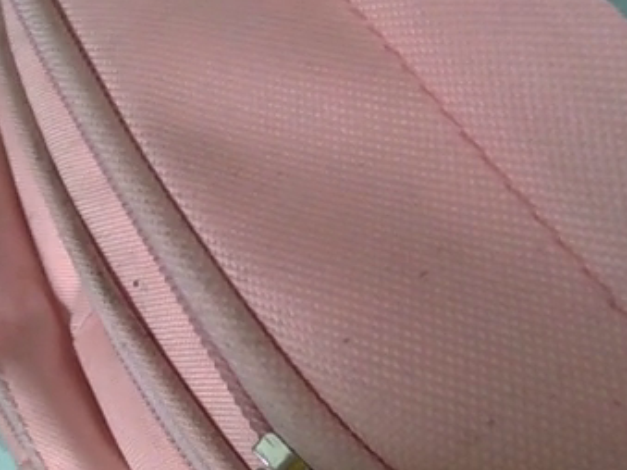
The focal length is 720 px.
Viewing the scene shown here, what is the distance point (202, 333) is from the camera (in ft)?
0.267

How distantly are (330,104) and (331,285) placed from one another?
0.020 m

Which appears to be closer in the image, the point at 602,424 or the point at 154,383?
the point at 602,424

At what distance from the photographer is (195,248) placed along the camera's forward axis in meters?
0.079

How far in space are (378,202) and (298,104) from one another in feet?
0.047

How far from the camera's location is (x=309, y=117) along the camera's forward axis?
7.9 centimetres

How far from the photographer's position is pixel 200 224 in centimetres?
7.9

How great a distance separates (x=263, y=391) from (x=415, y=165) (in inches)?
1.10

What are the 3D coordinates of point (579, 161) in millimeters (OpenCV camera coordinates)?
(24, -7, 68)

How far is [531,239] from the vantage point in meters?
0.070

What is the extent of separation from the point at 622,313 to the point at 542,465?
0.015 m

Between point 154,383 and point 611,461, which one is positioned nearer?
point 611,461

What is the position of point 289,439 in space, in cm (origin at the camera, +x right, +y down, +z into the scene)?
(-0.3, 2.1, 7.4)

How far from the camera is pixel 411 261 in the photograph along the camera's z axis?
2.88 inches

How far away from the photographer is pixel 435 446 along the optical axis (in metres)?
0.069

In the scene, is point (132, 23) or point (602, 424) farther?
point (132, 23)

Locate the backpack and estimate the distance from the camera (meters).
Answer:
(400, 193), 0.075 meters

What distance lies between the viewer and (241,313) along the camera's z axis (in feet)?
0.250
